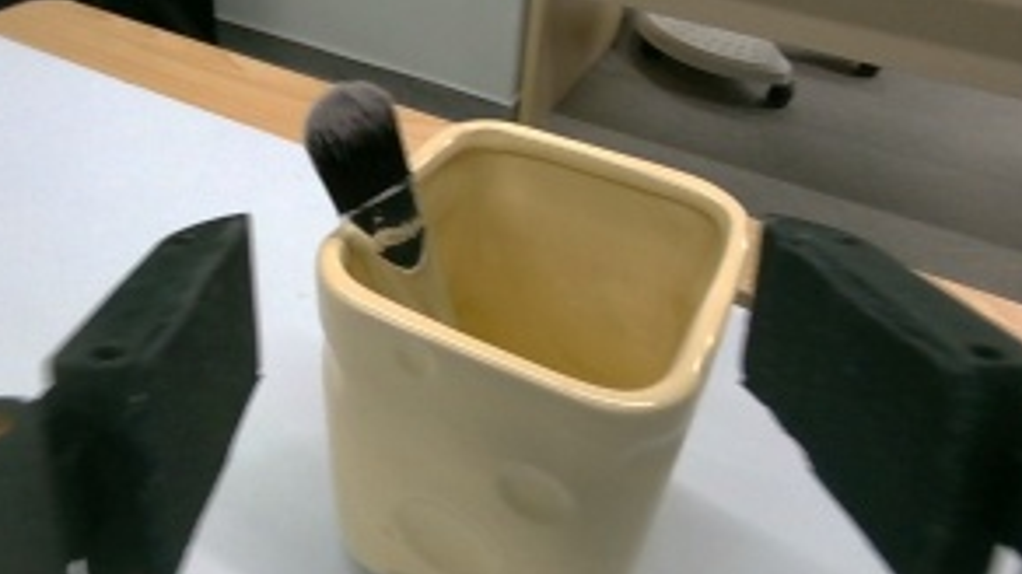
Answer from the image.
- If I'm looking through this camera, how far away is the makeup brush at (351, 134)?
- It's roughly 6.4 inches from the lens.
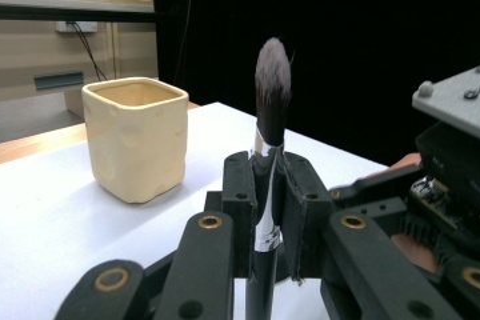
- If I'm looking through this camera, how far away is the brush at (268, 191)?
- It's roughly 3.7 inches from the lens.
